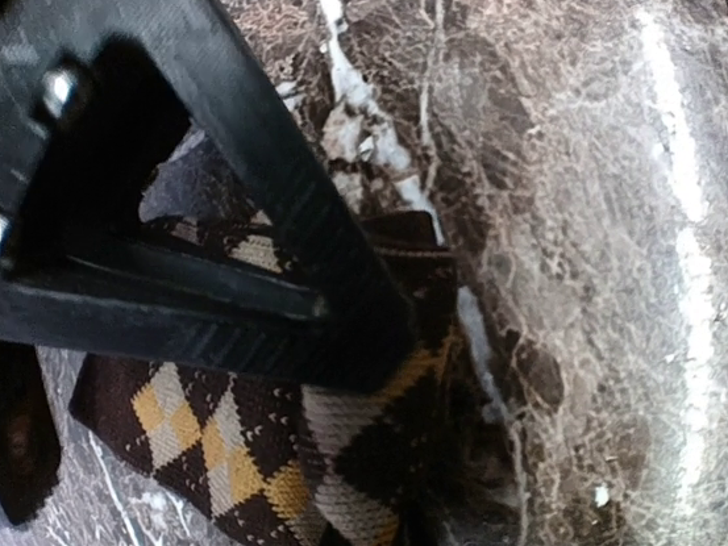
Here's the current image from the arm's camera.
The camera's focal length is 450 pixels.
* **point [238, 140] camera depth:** 0.06 m
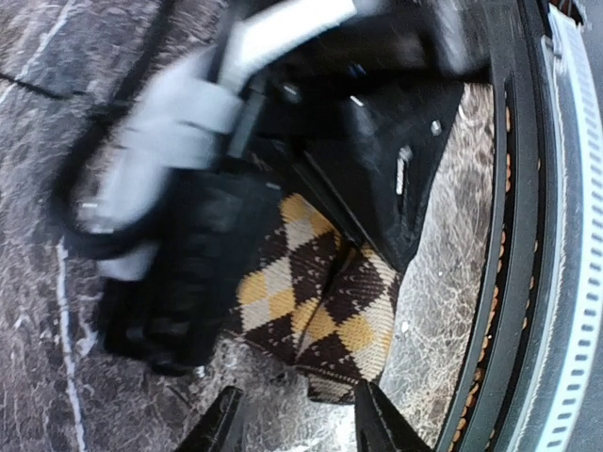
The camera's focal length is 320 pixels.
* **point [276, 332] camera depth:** 0.14 m
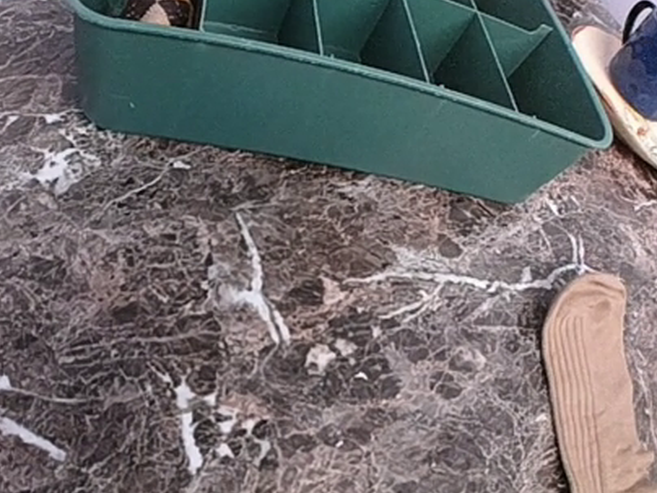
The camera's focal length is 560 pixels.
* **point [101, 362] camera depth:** 0.22 m
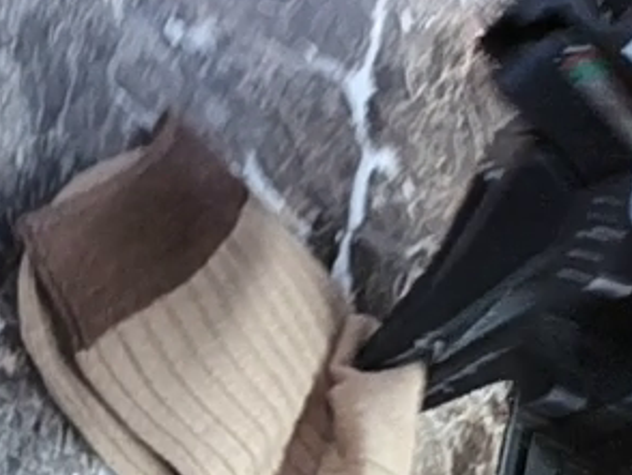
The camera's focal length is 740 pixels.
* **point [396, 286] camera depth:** 0.23 m
